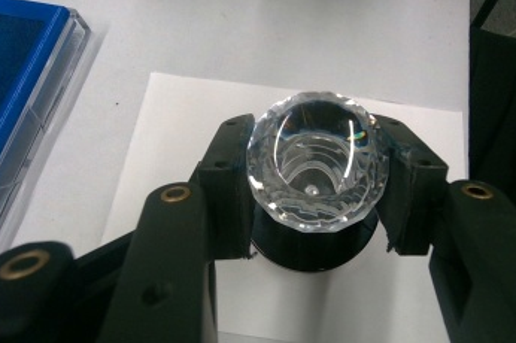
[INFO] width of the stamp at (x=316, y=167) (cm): 3.6
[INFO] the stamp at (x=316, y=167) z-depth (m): 0.094
